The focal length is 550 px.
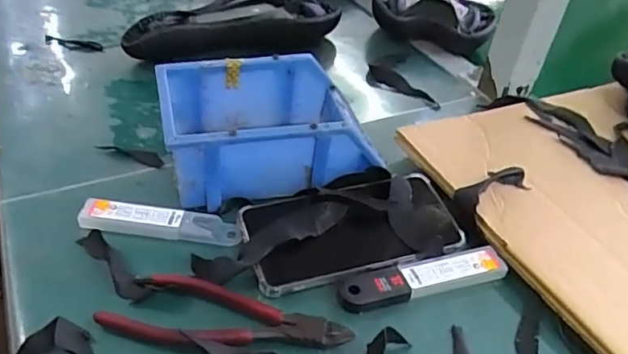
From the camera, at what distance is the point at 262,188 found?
1.514 ft

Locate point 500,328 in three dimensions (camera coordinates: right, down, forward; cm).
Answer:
(12.9, 10.6, 39.0)

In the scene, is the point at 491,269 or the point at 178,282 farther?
the point at 491,269

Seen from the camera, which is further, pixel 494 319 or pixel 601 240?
pixel 601 240

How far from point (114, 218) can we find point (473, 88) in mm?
438

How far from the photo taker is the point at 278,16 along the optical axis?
681 mm

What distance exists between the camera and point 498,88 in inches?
24.53

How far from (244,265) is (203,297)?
37 mm

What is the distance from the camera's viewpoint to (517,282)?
0.42 metres

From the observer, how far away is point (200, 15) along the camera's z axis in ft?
2.16

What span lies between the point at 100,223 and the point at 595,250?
38.1cm

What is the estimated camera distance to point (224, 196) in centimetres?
45.5

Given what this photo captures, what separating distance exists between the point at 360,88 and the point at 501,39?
0.510 feet

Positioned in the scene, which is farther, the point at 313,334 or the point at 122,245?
the point at 122,245

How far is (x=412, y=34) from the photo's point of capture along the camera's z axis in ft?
2.40

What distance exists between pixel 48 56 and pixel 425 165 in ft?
1.52

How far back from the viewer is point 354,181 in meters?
0.46

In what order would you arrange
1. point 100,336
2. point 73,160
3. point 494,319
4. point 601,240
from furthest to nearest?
point 73,160 > point 601,240 > point 494,319 > point 100,336

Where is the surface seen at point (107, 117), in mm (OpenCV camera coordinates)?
(-213, -61, 548)

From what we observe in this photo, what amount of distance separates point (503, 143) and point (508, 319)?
0.672 feet

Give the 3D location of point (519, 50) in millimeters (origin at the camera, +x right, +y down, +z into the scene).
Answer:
(205, -127, 583)

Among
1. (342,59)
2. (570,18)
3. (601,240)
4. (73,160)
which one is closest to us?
(601,240)

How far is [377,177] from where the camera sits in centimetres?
46.4
